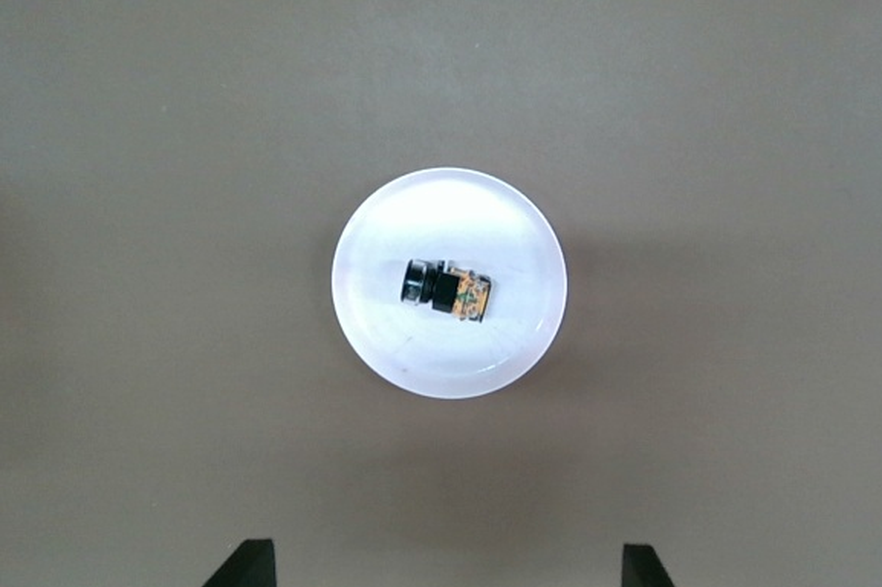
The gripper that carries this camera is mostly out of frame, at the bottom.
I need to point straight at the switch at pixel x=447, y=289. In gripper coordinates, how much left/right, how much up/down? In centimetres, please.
It's 2.1 centimetres to the left and 6.7 centimetres up.
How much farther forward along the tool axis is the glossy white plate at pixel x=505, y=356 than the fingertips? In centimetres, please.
That'd be 33.6 centimetres.
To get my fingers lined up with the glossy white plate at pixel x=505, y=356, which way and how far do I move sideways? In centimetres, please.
2.4 centimetres to the right, approximately.
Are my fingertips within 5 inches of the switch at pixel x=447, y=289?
no
